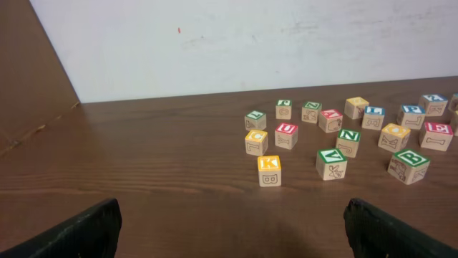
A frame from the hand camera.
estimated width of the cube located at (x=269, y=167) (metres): 0.030
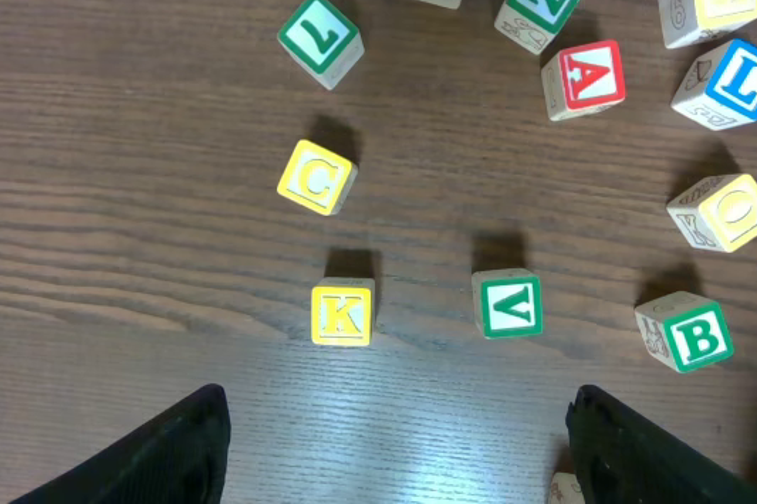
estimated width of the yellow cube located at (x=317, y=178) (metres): 0.033
